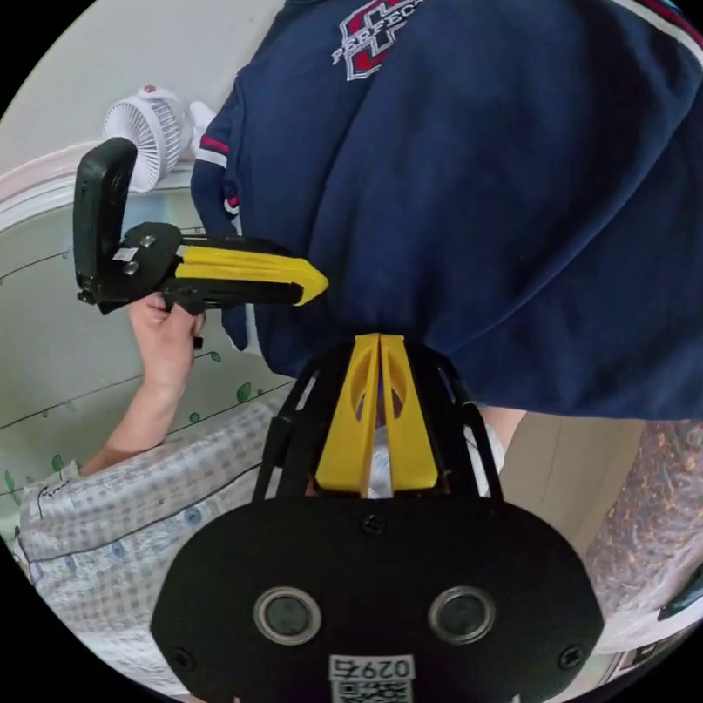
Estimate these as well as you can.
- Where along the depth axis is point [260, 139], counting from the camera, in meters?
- around 0.210 m
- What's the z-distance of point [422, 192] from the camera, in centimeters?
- around 11.2 cm
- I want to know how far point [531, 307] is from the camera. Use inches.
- around 3.9 in
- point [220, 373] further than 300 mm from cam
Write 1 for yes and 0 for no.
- 1
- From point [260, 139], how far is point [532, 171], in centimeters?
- around 28.8 cm
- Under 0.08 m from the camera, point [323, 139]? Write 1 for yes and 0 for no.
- 0
